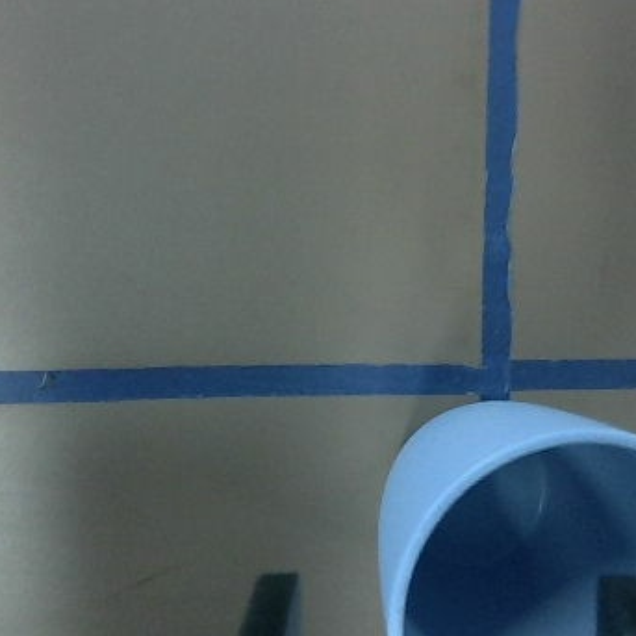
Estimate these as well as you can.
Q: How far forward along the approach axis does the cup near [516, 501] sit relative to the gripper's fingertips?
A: 0.114 meters
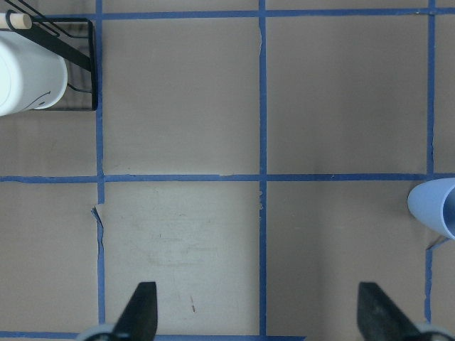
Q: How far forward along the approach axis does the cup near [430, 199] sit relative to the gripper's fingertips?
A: 0.250 meters
